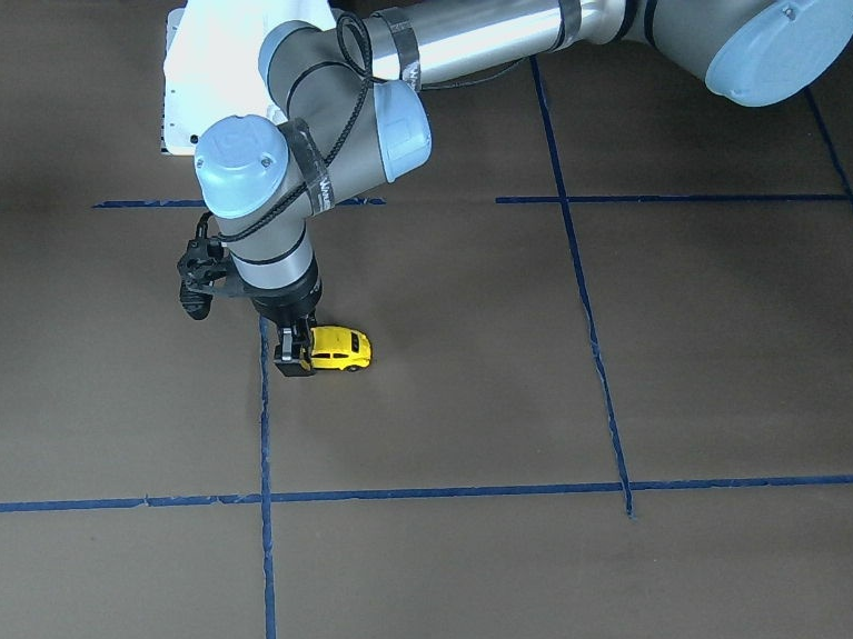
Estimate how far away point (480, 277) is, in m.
0.966
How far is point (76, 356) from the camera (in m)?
0.892
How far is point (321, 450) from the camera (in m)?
0.856
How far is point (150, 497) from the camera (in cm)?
82.7
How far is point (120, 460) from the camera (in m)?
0.843
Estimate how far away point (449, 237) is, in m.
0.984
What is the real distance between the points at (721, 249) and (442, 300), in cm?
38.5
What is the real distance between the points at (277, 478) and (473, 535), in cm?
22.0
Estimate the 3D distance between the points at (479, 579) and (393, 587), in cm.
9.3
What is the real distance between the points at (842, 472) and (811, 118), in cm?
55.0
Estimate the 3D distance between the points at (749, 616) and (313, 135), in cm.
66.1
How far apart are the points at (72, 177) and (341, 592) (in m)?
0.639
